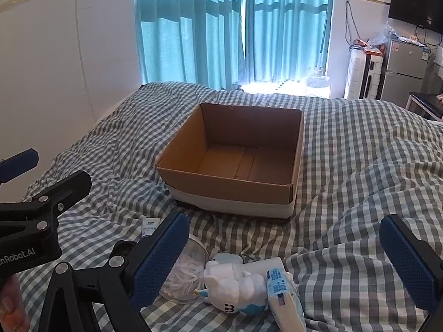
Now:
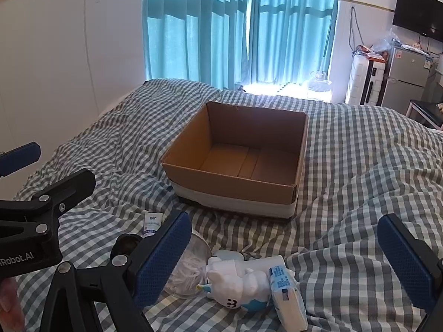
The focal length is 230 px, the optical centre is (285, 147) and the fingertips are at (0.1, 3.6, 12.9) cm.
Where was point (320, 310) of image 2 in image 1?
[320, 313]
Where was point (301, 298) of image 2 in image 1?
[298, 302]
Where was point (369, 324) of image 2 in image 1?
[371, 327]
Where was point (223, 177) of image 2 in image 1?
[219, 179]
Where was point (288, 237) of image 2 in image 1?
[287, 237]
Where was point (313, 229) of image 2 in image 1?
[313, 229]
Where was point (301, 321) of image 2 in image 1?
[299, 326]
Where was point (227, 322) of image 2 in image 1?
[225, 327]
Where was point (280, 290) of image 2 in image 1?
[275, 295]
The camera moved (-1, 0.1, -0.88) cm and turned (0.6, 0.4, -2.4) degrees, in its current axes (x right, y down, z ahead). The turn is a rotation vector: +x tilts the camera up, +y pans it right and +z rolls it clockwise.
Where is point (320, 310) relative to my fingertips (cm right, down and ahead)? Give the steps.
In image 1: (320, 313)
Lens distortion: too large to triangulate
Depth by eye ~ 18.8 cm
Right of the camera ~ 3.6 cm
Down from the camera ~ 16.6 cm
Offset = (right, down, depth) - fingertips = (3.6, 16.6, 18.8) - (0.1, 3.6, 12.9) = (3.5, 13.0, 5.9) cm
If I closed now, would that point be between the fingertips? no
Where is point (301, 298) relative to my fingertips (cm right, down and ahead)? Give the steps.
In image 1: (298, 302)
Lens distortion: too large to triangulate
Depth by eye ~ 18.3 cm
Right of the camera ~ 1.5 cm
Down from the camera ~ 14.3 cm
Offset = (right, down, depth) - fingertips = (1.5, 14.3, 18.3) - (0.1, 3.6, 12.9) = (1.4, 10.7, 5.4) cm
If I closed now, would that point be between the fingertips? no
